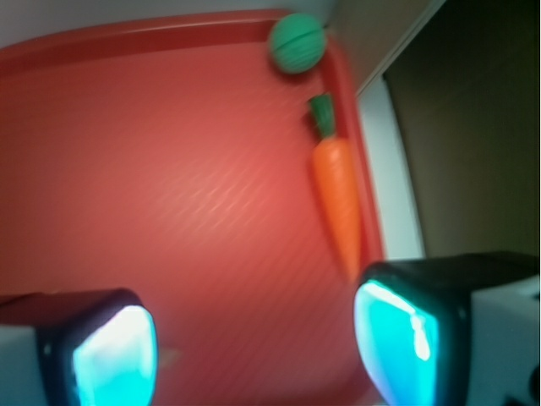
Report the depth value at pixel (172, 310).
Somewhere near 210 mm.
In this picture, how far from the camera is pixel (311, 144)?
Estimated at 236 mm.
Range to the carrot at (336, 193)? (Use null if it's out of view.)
About 211 mm.
